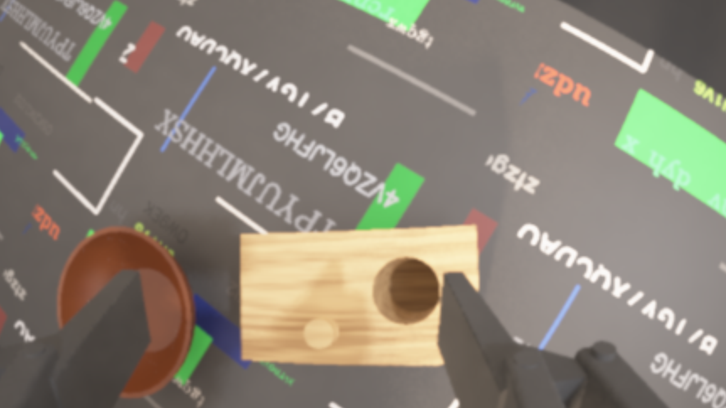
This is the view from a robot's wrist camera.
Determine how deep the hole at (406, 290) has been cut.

2.3 in

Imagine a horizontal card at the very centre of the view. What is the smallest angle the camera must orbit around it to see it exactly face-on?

13 deg

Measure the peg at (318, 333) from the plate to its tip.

0.4 in

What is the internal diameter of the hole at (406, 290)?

1.2 in

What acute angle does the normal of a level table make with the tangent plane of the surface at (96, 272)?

38 deg

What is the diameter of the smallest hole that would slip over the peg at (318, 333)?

0.5 in

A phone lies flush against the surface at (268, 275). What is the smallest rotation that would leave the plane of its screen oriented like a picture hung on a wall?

90 deg

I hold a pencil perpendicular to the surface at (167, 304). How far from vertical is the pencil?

0 deg

